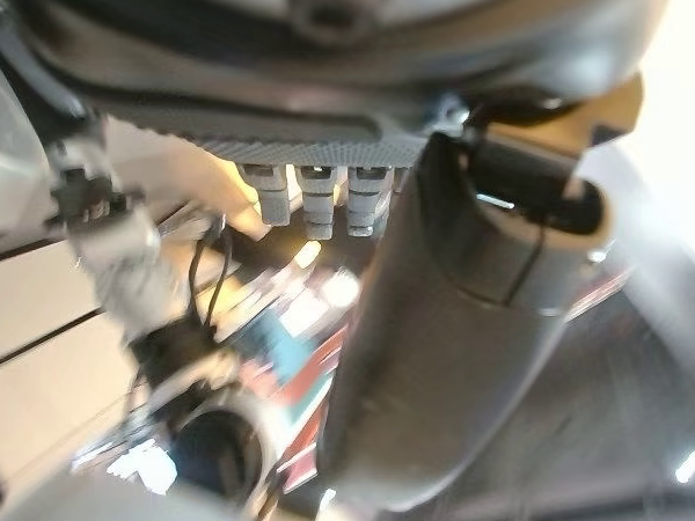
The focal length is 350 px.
What's the depth of the spot at pixel (231,362) in this frame? Reply in plain English.
Estimated at 13.1 in.

What's the straight distance from the spot at pixel (132,114) over to the spot at pixel (231,362)? Reply in plain English.
12.0 in or so.

Tell me the distance from the camera to the spot at pixel (132,114). Reply in plain English.
Around 2.5 in.

